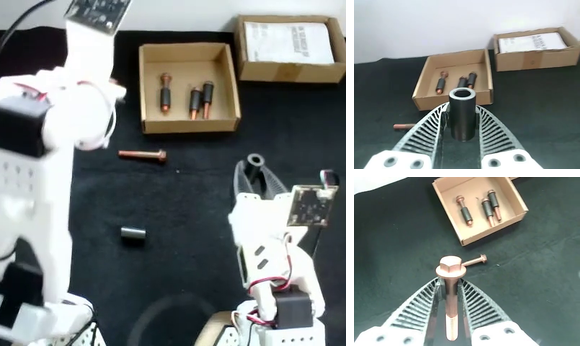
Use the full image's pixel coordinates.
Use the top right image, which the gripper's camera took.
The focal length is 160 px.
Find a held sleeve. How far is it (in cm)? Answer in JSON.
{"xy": [462, 118], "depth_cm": 11.5}
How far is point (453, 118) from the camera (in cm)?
11.9
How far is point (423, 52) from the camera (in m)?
0.50
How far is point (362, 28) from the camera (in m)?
0.46
